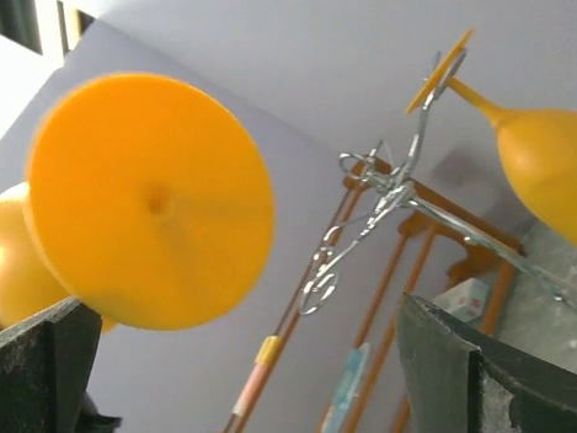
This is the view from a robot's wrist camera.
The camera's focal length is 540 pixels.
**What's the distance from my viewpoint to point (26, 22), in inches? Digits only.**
136

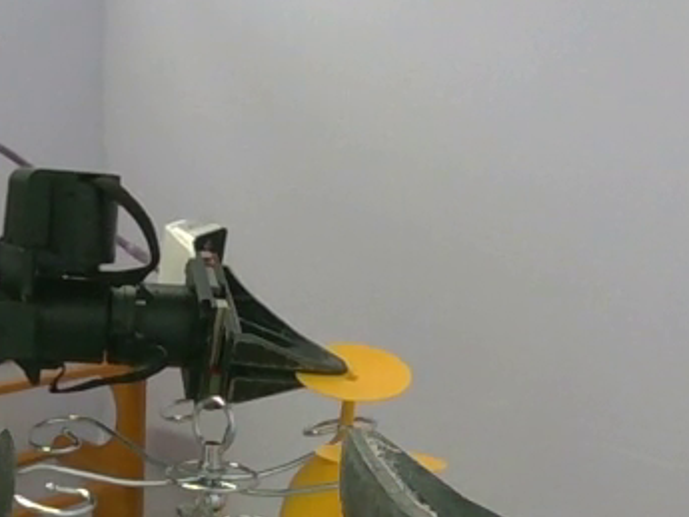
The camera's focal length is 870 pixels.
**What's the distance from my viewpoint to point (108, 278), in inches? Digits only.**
21

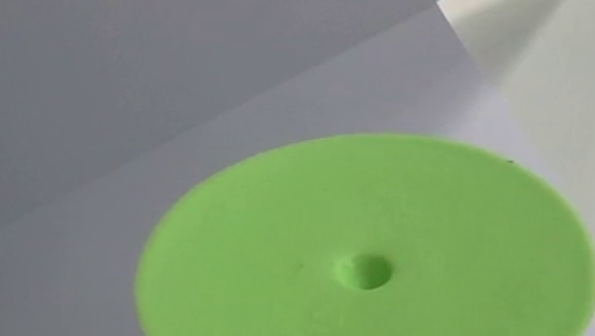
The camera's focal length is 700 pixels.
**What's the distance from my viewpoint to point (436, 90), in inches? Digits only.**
40

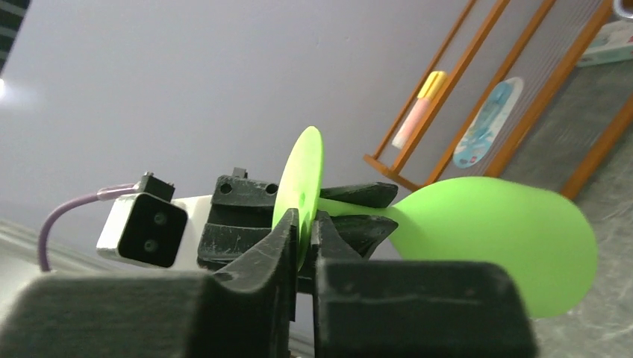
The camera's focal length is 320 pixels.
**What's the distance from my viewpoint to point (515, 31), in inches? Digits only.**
23

